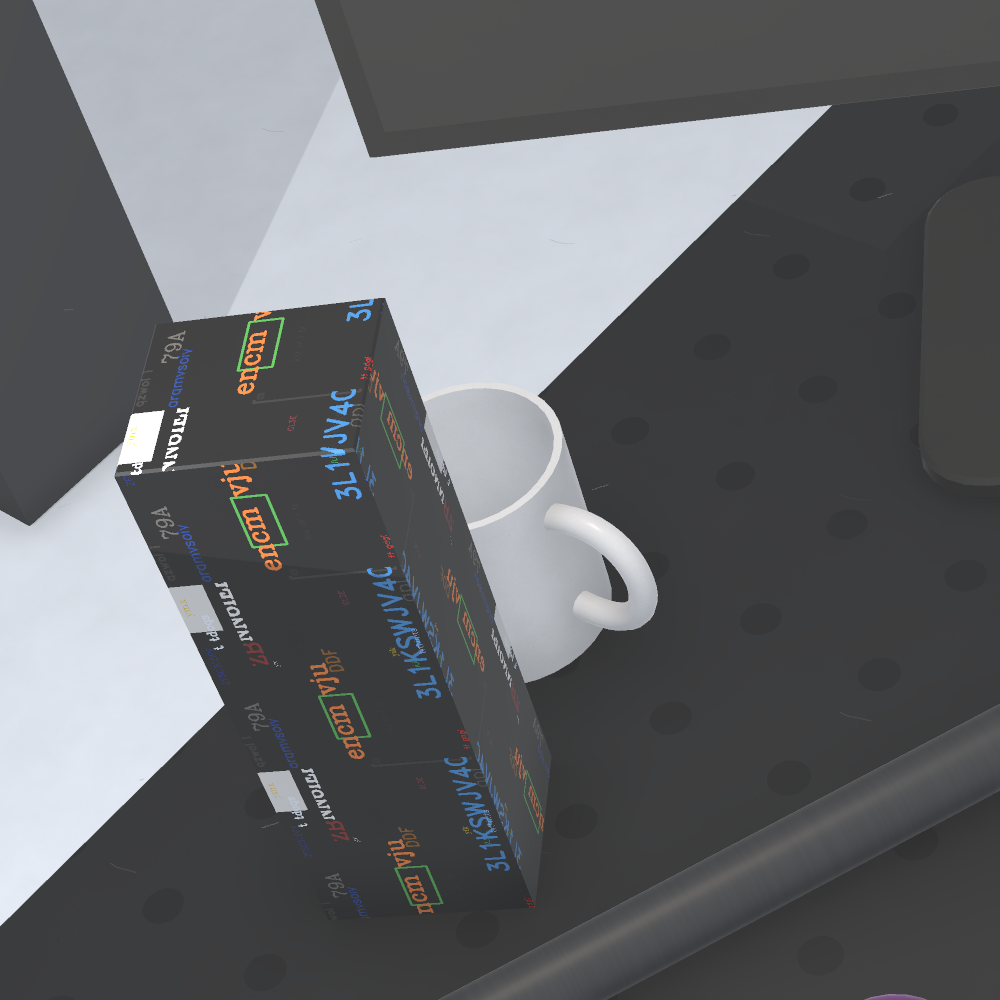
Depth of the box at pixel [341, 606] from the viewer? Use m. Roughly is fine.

It's roughly 0.82 metres from the lens.

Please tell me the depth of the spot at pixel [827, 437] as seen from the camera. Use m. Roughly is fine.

It's roughly 1.04 metres from the lens.

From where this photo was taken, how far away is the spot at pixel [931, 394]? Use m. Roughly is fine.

I'd say 1.03 metres.

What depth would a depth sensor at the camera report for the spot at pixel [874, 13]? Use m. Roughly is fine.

It's 0.95 metres away.

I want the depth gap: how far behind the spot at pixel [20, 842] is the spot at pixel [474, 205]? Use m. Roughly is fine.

Roughly 0.41 metres farther from the camera.

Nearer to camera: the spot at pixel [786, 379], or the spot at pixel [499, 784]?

The spot at pixel [499, 784] is nearer the lens.

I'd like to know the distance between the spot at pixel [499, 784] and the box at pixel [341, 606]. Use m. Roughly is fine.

The distance is about 0.10 metres.

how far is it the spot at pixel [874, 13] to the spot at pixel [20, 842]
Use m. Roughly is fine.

They're about 1.35 metres apart.

